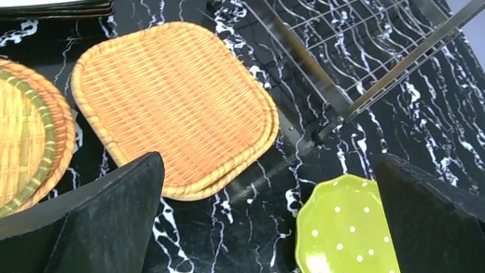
Tell me the gap between the fingertips and the green plate at (345, 256).
35.0 cm.
how far is the green-rimmed round plate at (16, 126) in front of gripper along the direction its pointing
13.7 cm.
lateral offset of the green-rimmed round plate at (16, 126) from the gripper fingers?
25.3 cm to the left.
